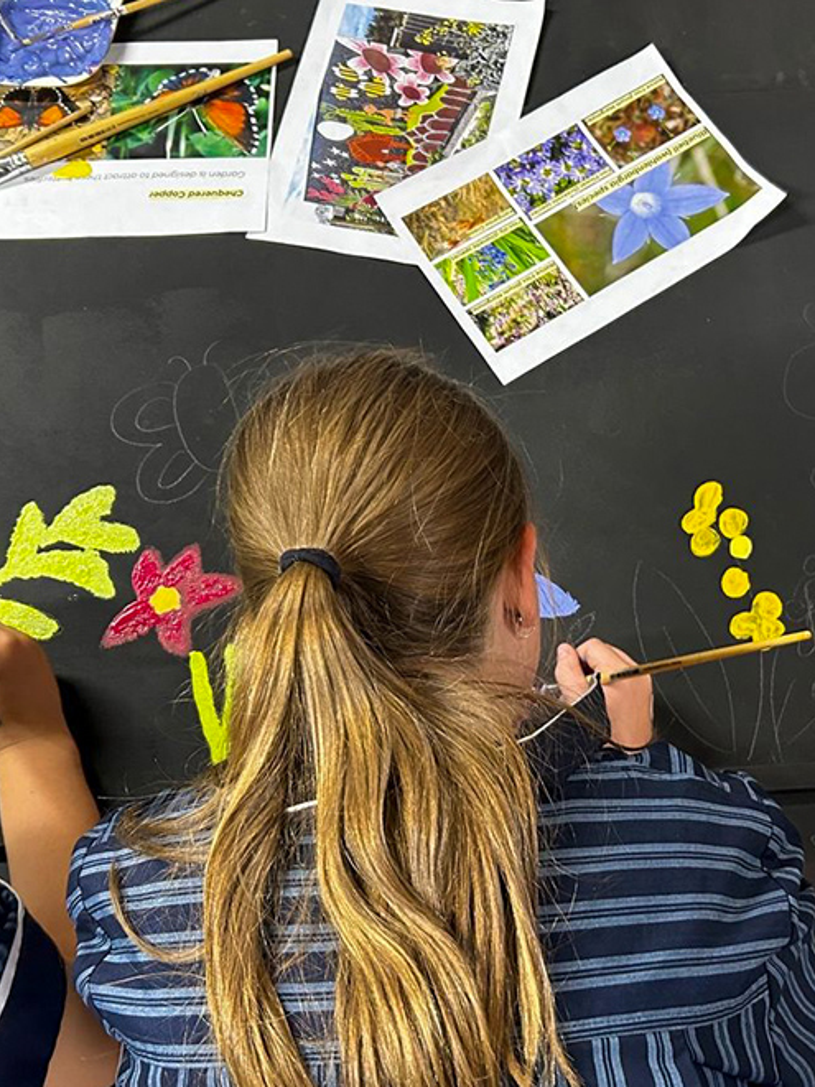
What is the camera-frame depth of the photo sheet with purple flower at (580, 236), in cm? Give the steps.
Edge pixels: (438, 295), (719, 128)
Real size parallel to the image plane ≈ 29.1 cm
Size in pixels = sqrt((719 - 438)^2 + (295 - 128)^2) = 327 px
Focal length ≈ 1130 px
Depth = focal length * real size / size in pixels = 1130 * 29.1 / 327 = 100.6 cm
